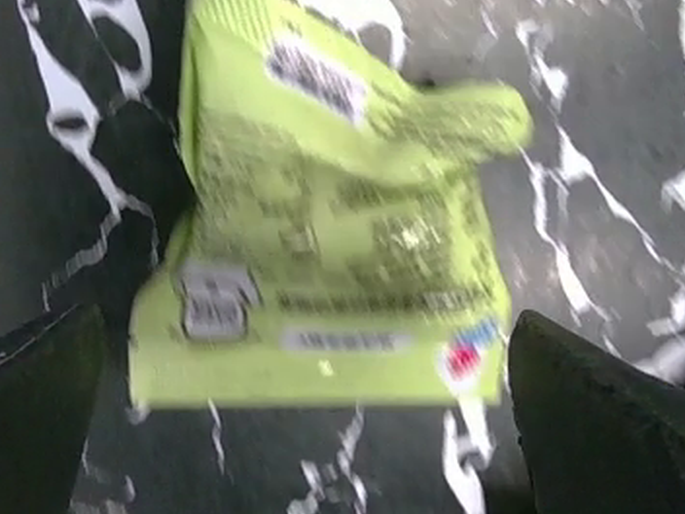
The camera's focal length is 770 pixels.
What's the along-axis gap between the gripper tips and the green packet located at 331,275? 1.4 cm
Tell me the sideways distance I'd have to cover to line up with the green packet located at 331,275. 0.6 cm right
